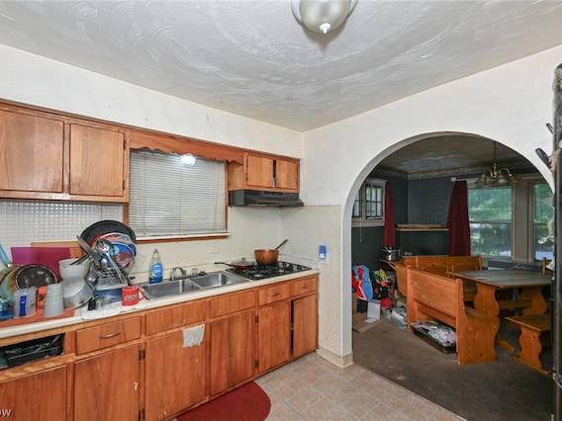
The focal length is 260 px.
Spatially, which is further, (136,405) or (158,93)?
(158,93)

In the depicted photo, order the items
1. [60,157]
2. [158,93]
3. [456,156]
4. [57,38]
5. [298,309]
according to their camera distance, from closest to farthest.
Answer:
1. [57,38]
2. [60,157]
3. [158,93]
4. [298,309]
5. [456,156]

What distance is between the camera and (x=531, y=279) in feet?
10.6

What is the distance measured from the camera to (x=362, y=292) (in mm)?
3794

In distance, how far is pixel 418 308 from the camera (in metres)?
3.44

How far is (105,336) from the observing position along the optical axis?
152 cm

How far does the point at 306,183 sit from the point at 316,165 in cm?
24

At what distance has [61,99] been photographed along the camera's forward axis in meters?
1.61

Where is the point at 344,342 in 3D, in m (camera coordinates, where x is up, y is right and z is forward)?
(-1.31, 0.63, 2.59)

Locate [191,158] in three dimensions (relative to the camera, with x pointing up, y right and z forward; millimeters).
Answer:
(522, -908, 2545)

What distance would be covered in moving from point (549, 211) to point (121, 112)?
20.1 ft

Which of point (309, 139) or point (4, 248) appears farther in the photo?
point (309, 139)

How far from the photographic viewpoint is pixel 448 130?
6.39ft

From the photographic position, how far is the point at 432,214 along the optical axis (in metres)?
5.49

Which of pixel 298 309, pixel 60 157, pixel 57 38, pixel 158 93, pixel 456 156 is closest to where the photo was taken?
pixel 57 38

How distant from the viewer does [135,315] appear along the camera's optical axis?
1.64 meters

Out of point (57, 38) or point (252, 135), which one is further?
point (252, 135)

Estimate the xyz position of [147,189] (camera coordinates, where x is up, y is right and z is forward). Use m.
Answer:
(0.19, -1.22, 2.29)

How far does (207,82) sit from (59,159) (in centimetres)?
113

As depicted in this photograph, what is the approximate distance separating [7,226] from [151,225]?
931 mm

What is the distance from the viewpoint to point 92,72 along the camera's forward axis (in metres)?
1.73

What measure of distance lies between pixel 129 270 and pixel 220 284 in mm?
843

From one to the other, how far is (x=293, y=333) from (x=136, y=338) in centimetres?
147
